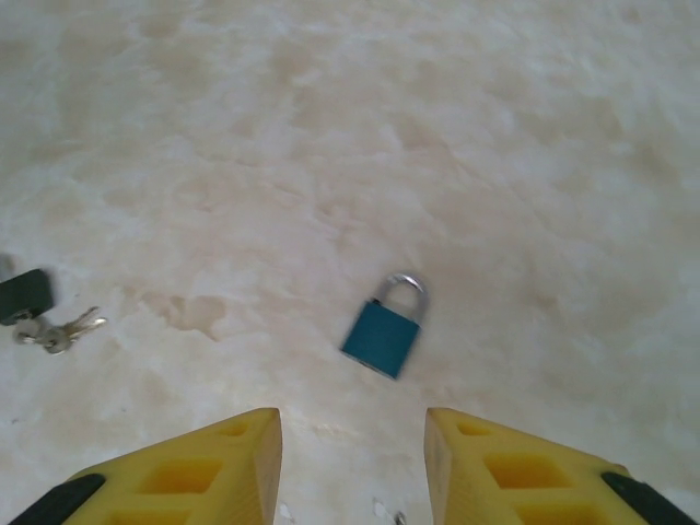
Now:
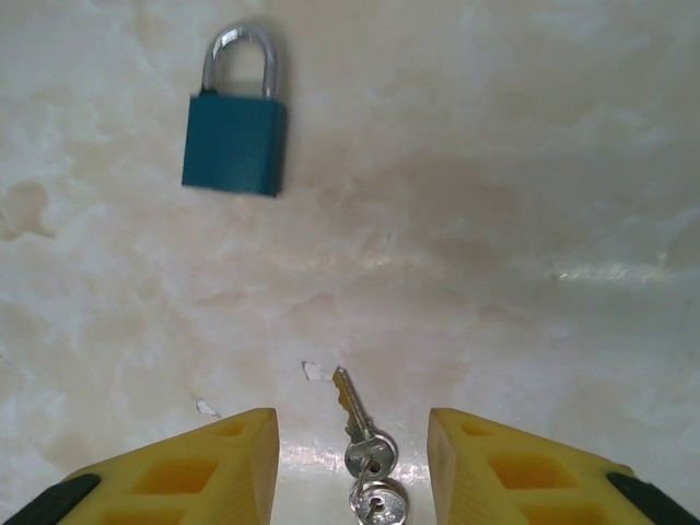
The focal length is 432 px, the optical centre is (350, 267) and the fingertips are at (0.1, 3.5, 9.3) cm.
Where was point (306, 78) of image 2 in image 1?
[436, 318]
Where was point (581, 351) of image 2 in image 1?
out of view
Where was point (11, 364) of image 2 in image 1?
[130, 420]
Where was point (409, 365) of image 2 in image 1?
out of view
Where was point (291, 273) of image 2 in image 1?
[387, 433]
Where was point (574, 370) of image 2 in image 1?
out of view
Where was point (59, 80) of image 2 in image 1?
[270, 247]
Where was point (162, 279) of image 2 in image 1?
[290, 402]
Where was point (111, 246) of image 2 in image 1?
[260, 364]
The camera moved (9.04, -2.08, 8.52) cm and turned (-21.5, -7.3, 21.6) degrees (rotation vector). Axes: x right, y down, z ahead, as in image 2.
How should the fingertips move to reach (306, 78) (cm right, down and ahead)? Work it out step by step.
Same point in image 1: (436, 318)
Lens distortion: small
Without the rotation = (436, 318) rotated by (21.5, 7.3, -21.6) degrees = (481, 106)
Disparity in x = 481 - 306 = 175 px
Pixels from centre = 481 - 350 = 131 px
Depth = (focal length * move right - pixels from centre * move ahead) / disparity = (432 * 9.04 - 131 * 8.52) / 175 = (3905.28 - 1116.12) / 175 = 2789.16 / 175 = 15.9 cm
Right of the camera = (x - centre x) * depth / focal length = (306 - 350) * 15.9 / 432 = -1.6 cm
Down from the camera = (y - centre y) * depth / focal length = (78 - 267) * 15.9 / 432 = -7.0 cm
From the fingertips = (right, down, depth) - fingertips = (-1.6, -7.0, 15.9) - (0.1, 3.5, 9.3) = (-1.7, -10.5, 6.6) cm
Between the fingers? no
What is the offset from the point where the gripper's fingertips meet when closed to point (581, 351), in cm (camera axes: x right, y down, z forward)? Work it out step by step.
Same point in image 1: out of view, so can't triangulate
Estimated depth: about 14.0 cm
Right of the camera = (x - centre x) * depth / focal length = (581 - 350) * 14.0 / 432 = 7.5 cm
Down from the camera = (y - centre y) * depth / focal length = (351 - 267) * 14.0 / 432 = 2.7 cm
From the fingertips = (right, down, depth) - fingertips = (7.5, 2.7, 14.0) - (0.1, 3.5, 9.3) = (7.4, -0.8, 4.7) cm
Between the fingers? no
